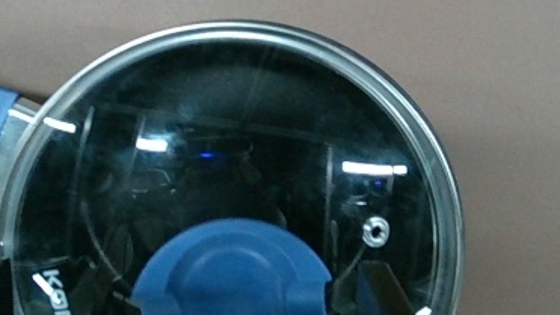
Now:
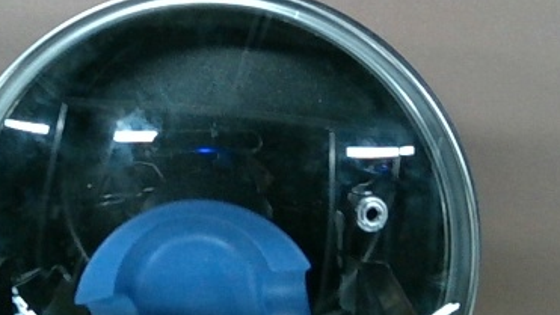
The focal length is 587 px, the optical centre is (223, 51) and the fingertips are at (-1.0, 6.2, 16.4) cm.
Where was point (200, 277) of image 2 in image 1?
[235, 282]
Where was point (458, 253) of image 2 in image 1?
[444, 265]
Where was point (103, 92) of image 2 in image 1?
[133, 105]
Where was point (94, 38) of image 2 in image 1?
[133, 65]
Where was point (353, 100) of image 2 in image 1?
[353, 120]
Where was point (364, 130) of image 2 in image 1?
[361, 147]
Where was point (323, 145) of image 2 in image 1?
[322, 157]
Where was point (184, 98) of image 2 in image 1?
[201, 111]
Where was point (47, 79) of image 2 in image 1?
[95, 95]
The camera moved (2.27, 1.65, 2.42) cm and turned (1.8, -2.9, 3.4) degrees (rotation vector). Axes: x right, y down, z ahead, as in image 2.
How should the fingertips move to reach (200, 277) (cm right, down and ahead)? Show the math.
Match in image 1: (235, 282)
Lens distortion: small
Without the rotation = (235, 282) rotated by (-1.8, 2.9, -3.4) degrees = (280, 302)
Disparity in x = 280 − 200 = 80 px
Pixels from centre = 280 − 223 = 57 px
Depth = (focal length × move right − pixels from centre × move ahead) ÷ disparity = (587 × 2.27 − 57 × 2.42) ÷ 80 = (1332.49 − 137.94) ÷ 80 = 1194.55 ÷ 80 = 14.9 cm
Right of the camera = (x − centre x) × depth ÷ focal length = (200 − 223) × 14.9 ÷ 587 = -0.6 cm
Down from the camera = (y − centre y) × depth ÷ focal length = (277 − 51) × 14.9 ÷ 587 = 5.7 cm
From the fingertips = (right, down, depth) − fingertips = (-0.6, 5.7, 14.9) − (-1.0, 6.2, 16.4) = (0.4, -0.5, -1.5) cm
Between the fingers? yes
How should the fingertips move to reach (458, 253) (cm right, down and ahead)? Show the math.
Match in image 1: (444, 265)
Lens distortion: small
Without the rotation = (444, 265) rotated by (-1.8, 2.9, -3.4) degrees = (495, 276)
Disparity in x = 495 − 458 = 37 px
Pixels from centre = 495 − 223 = 272 px
Depth = (focal length × move right − pixels from centre × move ahead) ÷ disparity = (587 × 2.27 − 272 × 2.42) ÷ 37 = (1332.49 − 658.24) ÷ 37 = 674.25 ÷ 37 = 18.2 cm
Right of the camera = (x − centre x) × depth ÷ focal length = (458 − 223) × 18.2 ÷ 587 = 7.3 cm
Down from the camera = (y − centre y) × depth ÷ focal length = (253 − 51) × 18.2 ÷ 587 = 6.3 cm
From the fingertips = (right, down, depth) − fingertips = (7.3, 6.3, 18.2) − (-1.0, 6.2, 16.4) = (8.3, 0.1, 1.8) cm
Between the fingers? no
